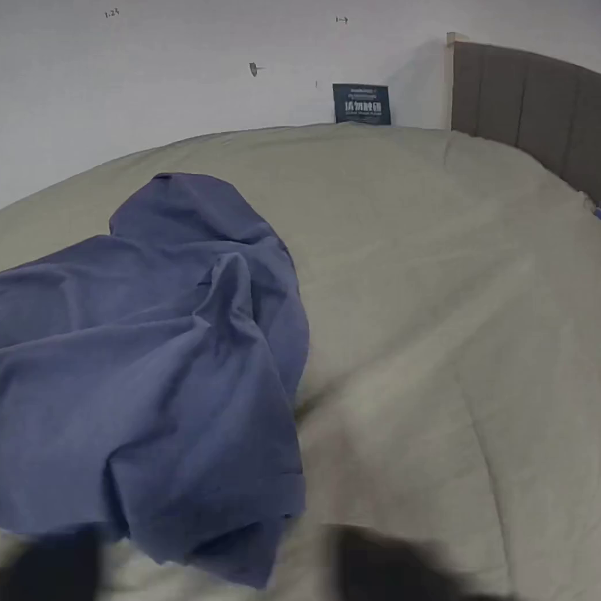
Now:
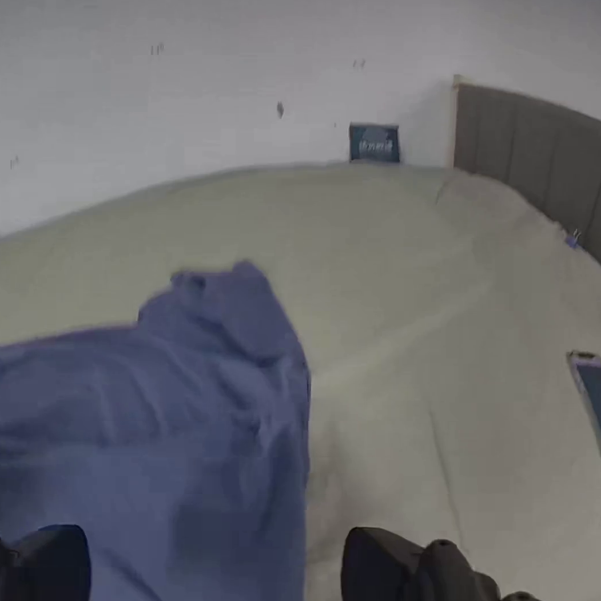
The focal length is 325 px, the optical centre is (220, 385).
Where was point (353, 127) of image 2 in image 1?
[337, 87]
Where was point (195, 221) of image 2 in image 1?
hidden
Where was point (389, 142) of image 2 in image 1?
[378, 103]
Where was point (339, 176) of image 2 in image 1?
[325, 134]
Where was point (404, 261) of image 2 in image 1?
[421, 228]
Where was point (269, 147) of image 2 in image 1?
[243, 111]
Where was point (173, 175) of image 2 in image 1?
[136, 149]
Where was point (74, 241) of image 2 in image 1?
[18, 229]
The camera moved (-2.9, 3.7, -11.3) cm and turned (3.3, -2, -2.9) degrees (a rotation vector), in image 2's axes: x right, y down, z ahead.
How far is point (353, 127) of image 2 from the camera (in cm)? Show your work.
In image 1: (337, 87)
Lens distortion: too large to triangulate
Depth ≈ 77.2 cm
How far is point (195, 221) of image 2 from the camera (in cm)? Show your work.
In image 1: hidden, so can't triangulate
Depth ≈ 59.0 cm
